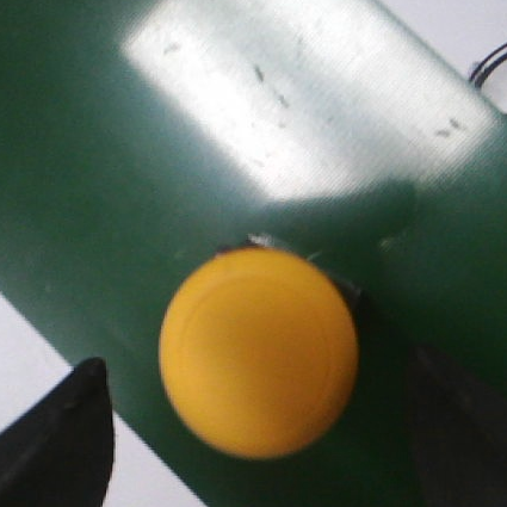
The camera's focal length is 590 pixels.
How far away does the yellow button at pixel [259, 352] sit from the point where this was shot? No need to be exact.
I'd estimate 10 centimetres.
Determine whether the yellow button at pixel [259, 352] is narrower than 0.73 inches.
no
